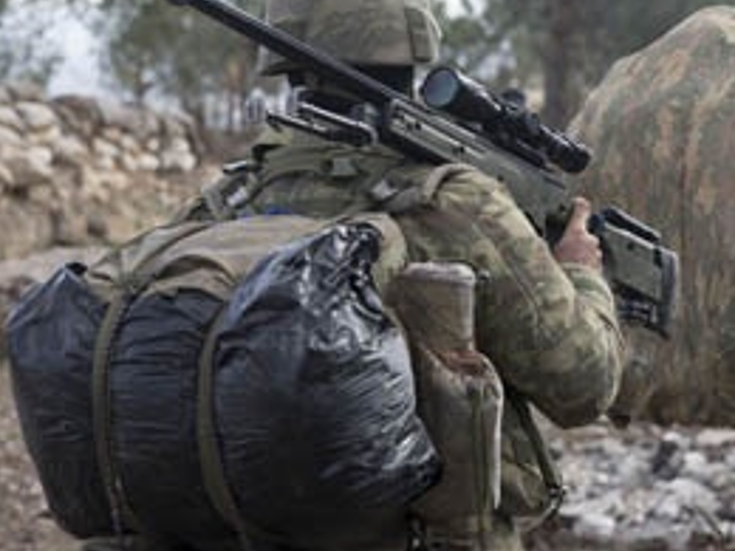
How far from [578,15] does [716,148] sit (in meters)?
13.3

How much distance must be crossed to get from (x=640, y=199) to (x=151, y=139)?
479 inches

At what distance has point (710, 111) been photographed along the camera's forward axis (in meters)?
3.57

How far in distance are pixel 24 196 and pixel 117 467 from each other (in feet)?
37.7

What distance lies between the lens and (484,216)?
2589 mm

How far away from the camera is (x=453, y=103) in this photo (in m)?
2.81

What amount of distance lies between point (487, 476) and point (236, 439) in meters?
0.41

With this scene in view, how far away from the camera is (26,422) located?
2453 mm

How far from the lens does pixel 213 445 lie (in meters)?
2.23

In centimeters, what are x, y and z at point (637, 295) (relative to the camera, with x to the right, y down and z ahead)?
(48, 4, 310)

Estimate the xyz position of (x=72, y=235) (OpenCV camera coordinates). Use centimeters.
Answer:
(-226, -31, 1362)

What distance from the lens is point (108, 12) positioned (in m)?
18.7

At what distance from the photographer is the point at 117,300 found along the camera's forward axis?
7.68 ft

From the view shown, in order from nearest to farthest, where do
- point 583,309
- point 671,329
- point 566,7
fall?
point 583,309, point 671,329, point 566,7

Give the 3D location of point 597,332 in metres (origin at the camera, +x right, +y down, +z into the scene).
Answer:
(0.35, 0.09, 2.64)

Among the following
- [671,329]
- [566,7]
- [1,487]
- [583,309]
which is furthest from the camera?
[566,7]

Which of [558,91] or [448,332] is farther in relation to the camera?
[558,91]

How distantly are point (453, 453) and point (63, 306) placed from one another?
565 mm

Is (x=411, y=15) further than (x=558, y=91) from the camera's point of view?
No

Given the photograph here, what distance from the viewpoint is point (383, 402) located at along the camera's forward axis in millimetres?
2255

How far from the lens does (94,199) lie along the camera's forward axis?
14.3 m

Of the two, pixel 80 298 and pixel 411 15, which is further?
pixel 411 15

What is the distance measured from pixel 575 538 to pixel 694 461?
94cm
